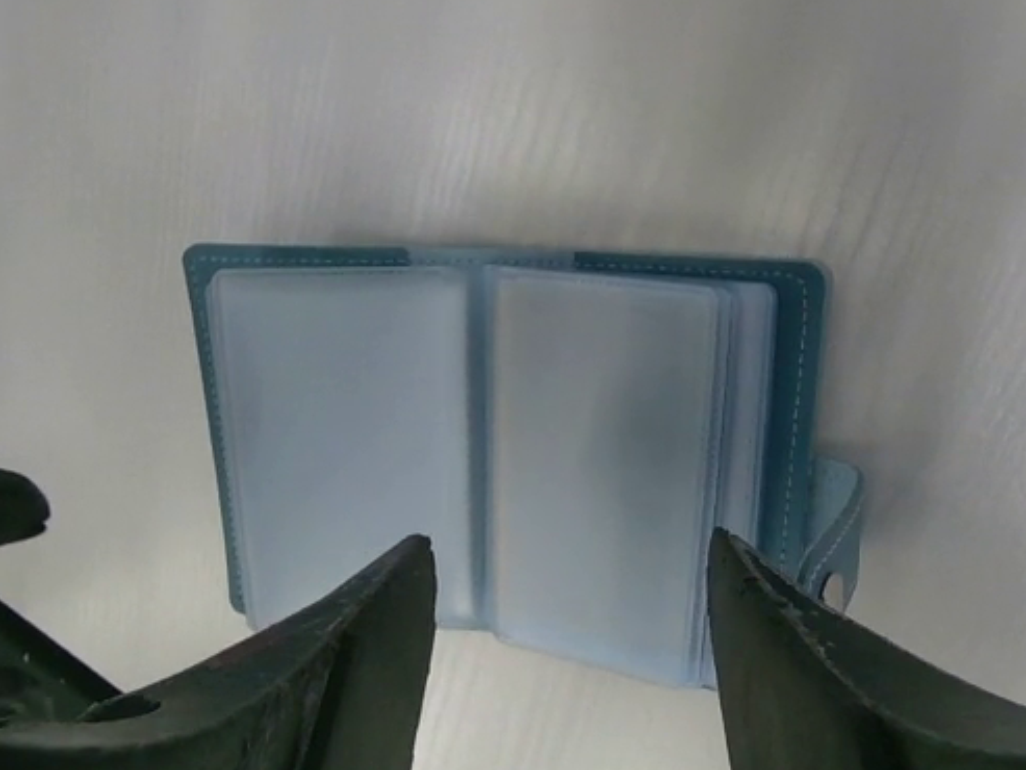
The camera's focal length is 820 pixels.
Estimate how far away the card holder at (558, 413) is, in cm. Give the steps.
True span ~ 9.8 cm
Opposite edges: (515, 641), (527, 252)
Span in pixels = sqrt((527 - 515)**2 + (641 - 252)**2) = 389 px
Distance = focal length * true span / span in pixels = 820 * 9.8 / 389 = 20.7 cm
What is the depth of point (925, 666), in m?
0.088
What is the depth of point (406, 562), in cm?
12.4
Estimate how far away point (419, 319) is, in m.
0.198
